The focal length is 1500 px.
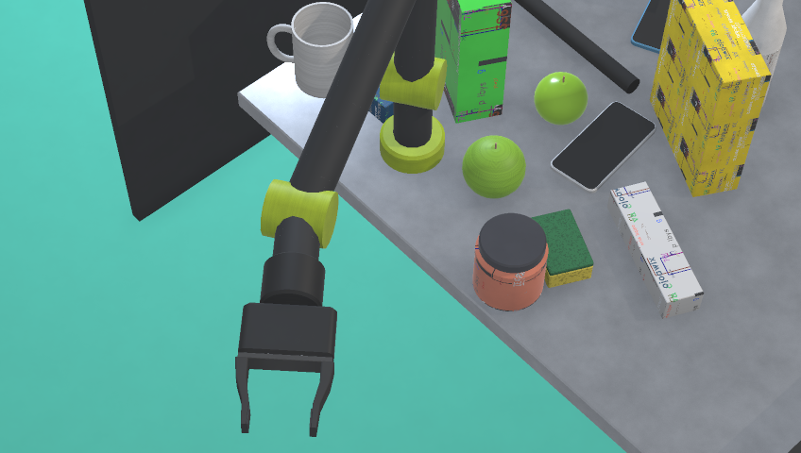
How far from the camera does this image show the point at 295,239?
1599mm

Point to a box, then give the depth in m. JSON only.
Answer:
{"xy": [708, 92], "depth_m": 1.801}

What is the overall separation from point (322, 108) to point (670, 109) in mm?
527

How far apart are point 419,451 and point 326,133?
91.6cm

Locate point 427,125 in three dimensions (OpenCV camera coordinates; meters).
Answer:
(0.034, -0.128, 1.906)

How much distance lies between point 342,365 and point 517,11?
2.340 feet

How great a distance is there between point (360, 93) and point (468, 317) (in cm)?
98.9

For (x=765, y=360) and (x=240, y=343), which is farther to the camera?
(x=765, y=360)

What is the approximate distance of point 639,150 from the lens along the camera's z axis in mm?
1972

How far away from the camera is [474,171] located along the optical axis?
6.157 ft

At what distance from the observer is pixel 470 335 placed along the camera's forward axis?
254.9 cm

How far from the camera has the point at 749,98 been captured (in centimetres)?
178.6

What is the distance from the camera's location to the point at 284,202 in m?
1.619

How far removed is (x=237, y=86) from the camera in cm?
264.0

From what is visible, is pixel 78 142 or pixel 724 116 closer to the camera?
pixel 724 116

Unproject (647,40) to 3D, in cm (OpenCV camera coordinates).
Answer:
(34.2, -25.8, 207.9)

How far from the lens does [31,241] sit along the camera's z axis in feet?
8.729

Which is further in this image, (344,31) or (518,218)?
(344,31)
